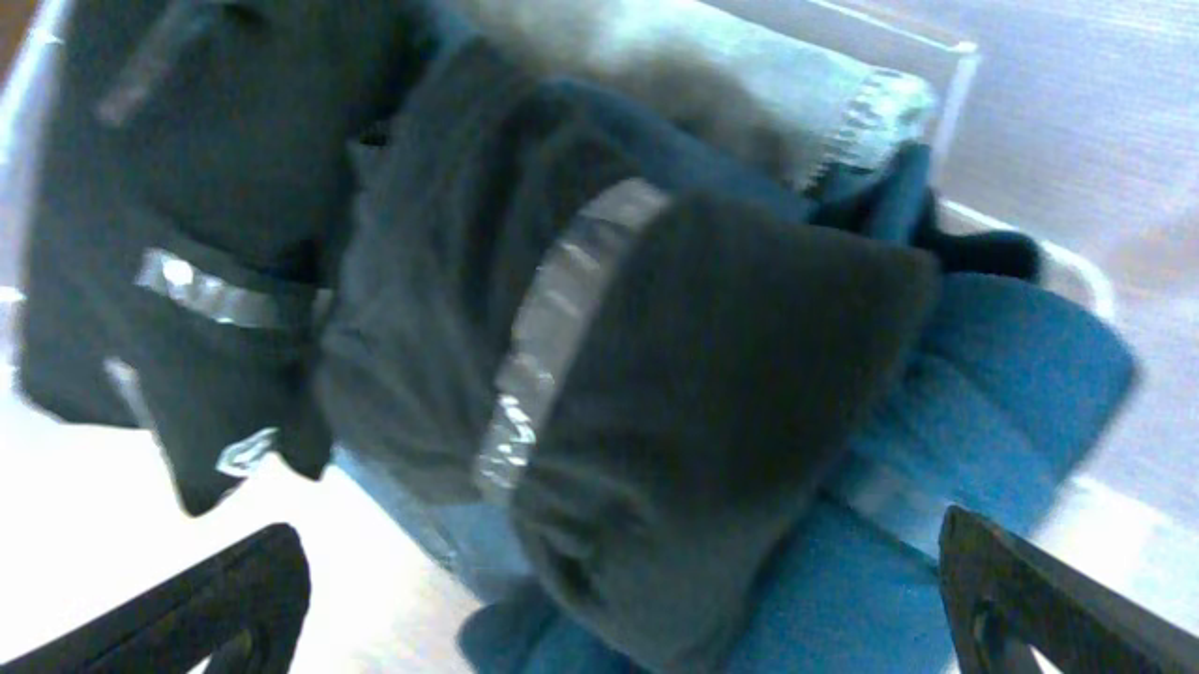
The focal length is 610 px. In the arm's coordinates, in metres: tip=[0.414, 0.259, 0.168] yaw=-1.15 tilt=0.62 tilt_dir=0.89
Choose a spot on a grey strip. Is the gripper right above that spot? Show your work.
Grey strip: pixel (581, 263)
Spot straight below the gripper: (654, 512)
Error right in the picture: about -0.017 m
Error up in the picture: about 0.058 m
Picture right, in the arm's axes = (cos(yaw), sin(yaw)) = (cos(-1.15), sin(-1.15)) = (0.408, -0.913)
Picture up, in the arm's axes = (-sin(yaw), cos(yaw)) = (0.913, 0.408)
Move = error right * picture right + error up * picture up = -0.017 * (0.408, -0.913) + 0.058 * (0.913, 0.408) = (0.046, 0.039) m
Goal = tip + move = (0.414, 0.259) + (0.046, 0.039) = (0.460, 0.298) m
Length of the move = sqrt(0.046^2 + 0.039^2) = 0.060 m
Lined up (within 0.02 m)? 0.060 >= 0.02, so no
